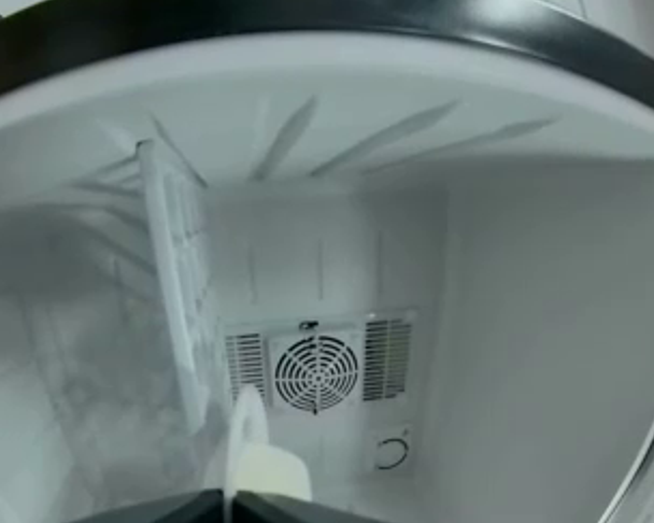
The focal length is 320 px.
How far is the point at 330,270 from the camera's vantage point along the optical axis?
0.958ft

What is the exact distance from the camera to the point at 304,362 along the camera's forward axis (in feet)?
0.948

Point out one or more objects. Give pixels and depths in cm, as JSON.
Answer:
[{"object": "fan grille", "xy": [315, 364], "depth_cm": 29.1}]

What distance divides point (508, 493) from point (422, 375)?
14.0 cm

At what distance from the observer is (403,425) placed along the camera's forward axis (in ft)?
1.117

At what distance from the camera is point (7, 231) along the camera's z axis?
172mm

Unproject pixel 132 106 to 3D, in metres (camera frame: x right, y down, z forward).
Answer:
(-0.041, -0.038, 0.064)

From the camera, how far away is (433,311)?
325mm

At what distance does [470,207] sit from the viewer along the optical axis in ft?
0.929

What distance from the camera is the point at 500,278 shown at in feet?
0.845

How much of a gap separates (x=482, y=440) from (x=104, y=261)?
1.213 ft

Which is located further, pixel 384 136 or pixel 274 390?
pixel 274 390

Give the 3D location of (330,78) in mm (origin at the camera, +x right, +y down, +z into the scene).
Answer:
(2, -41, 72)

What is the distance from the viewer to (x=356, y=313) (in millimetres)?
305

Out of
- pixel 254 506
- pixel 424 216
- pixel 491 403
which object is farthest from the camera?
pixel 424 216

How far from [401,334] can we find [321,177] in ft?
0.543

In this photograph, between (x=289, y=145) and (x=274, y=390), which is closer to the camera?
(x=289, y=145)

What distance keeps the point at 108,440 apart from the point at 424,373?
34.7cm
